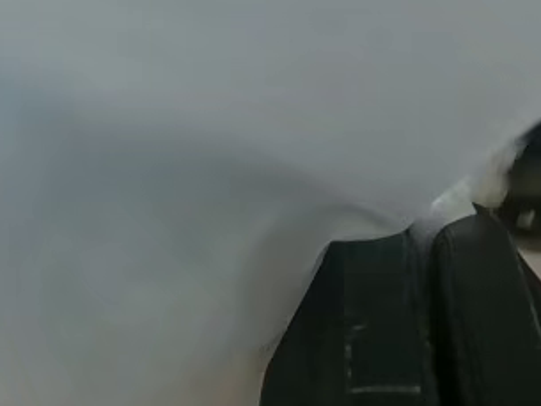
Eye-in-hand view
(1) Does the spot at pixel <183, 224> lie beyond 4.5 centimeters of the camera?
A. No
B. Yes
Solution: B
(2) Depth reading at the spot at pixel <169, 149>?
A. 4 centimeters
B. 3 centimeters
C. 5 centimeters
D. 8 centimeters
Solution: D
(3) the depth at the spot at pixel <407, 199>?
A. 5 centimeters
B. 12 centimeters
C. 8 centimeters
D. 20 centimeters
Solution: C
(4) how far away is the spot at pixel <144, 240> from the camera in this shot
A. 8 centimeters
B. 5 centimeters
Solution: A
